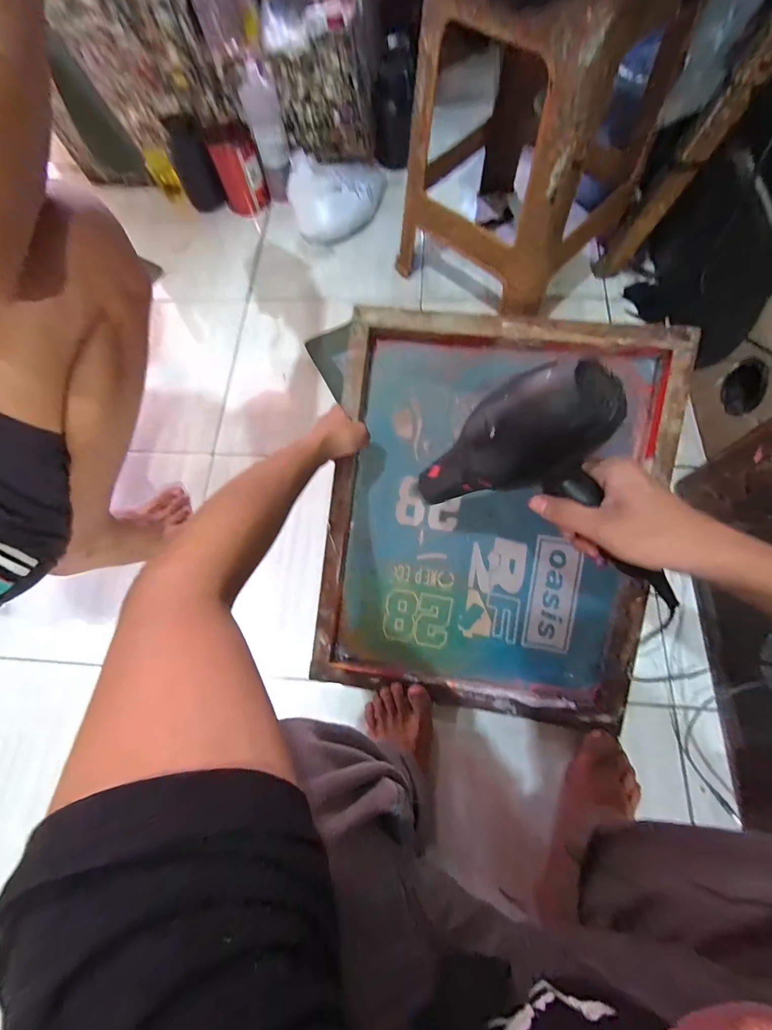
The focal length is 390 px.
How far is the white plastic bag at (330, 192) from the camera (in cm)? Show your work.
Opposite edges: (286, 195), (383, 195)
Real size ≈ 23.4 cm
Size in pixels = 383 - 286 = 97 px
Depth = focal length * real size / size in pixels = 390 * 23.4 / 97 = 94.1 cm
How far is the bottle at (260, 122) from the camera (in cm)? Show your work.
Opposite edges: (247, 61), (286, 199)
Real size ≈ 33.2 cm
Size in pixels = sqrt((286 - 247)^2 + (199 - 61)^2) = 143 px
Depth = focal length * real size / size in pixels = 390 * 33.2 / 143 = 90.5 cm
